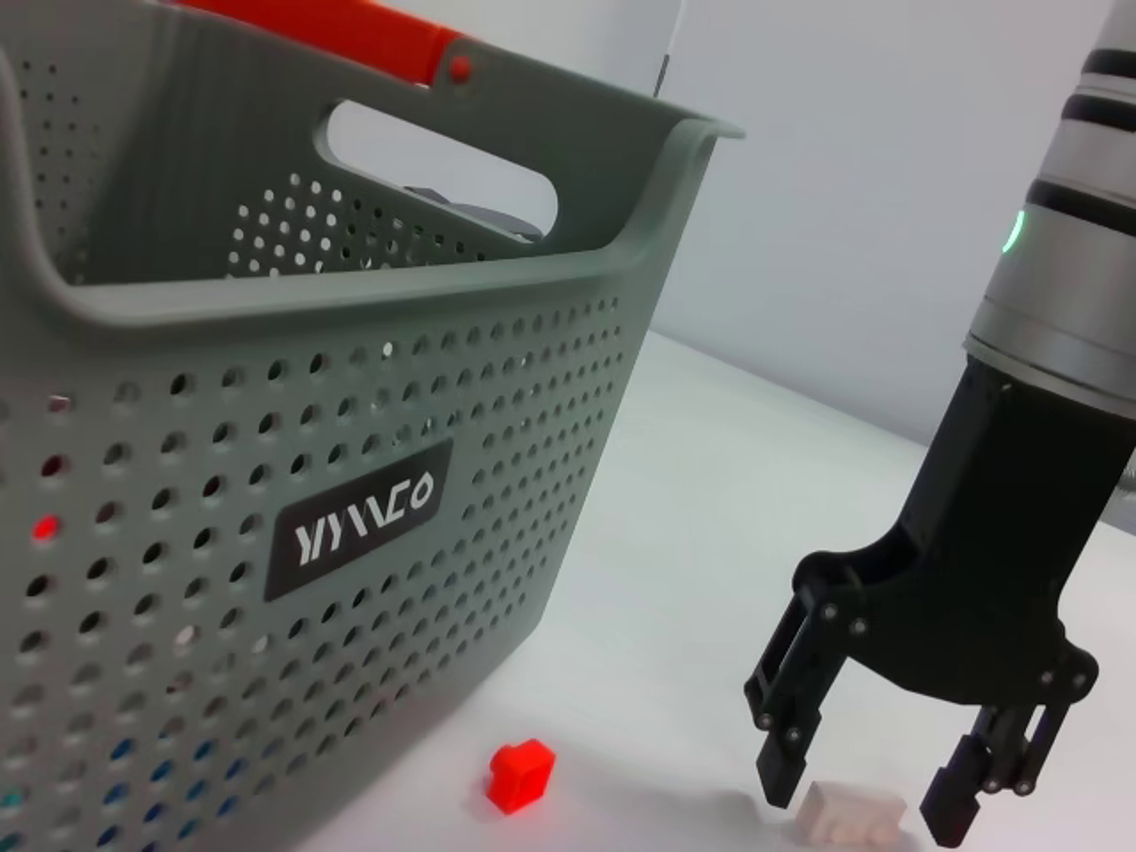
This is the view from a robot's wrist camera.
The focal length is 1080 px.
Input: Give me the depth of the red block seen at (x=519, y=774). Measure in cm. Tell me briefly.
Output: I'd say 31.1 centimetres.
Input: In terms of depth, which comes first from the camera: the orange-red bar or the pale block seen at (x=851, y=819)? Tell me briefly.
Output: The pale block is closer.
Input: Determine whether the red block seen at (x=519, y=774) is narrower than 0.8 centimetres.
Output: Nope.
